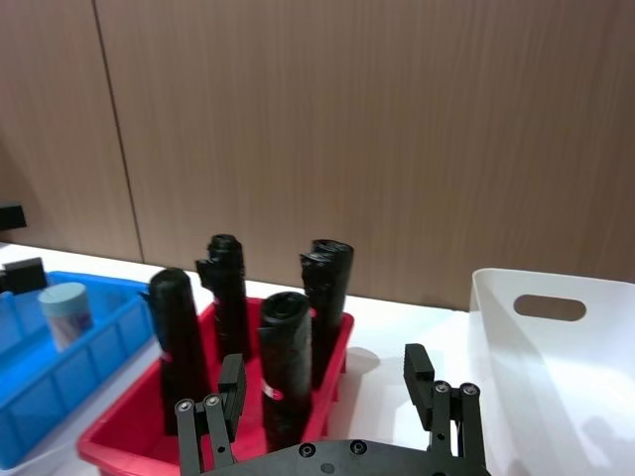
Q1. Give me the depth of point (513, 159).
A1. 19.6 inches.

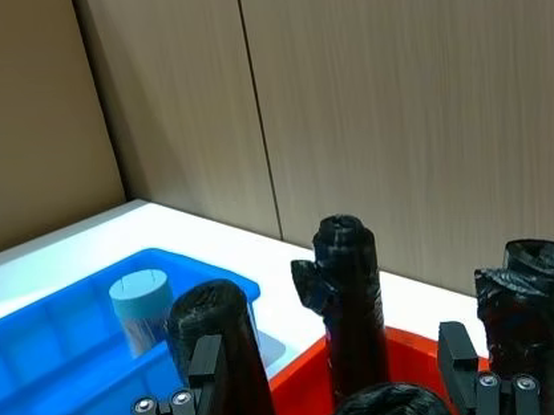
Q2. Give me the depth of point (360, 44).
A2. 19.6 inches.

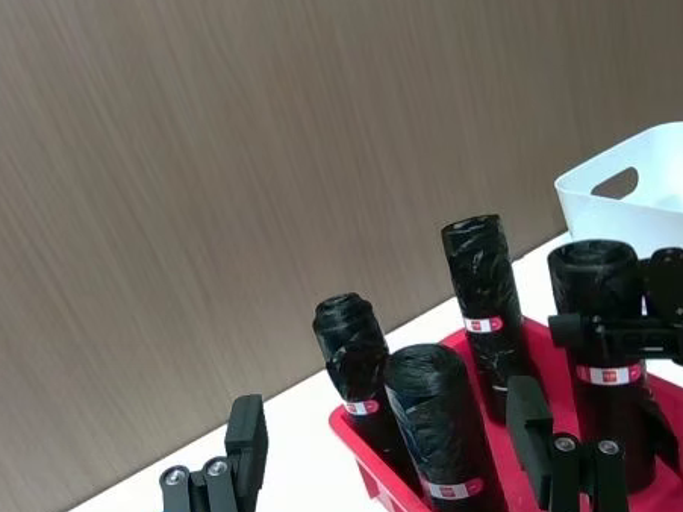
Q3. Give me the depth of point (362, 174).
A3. 23.6 inches.

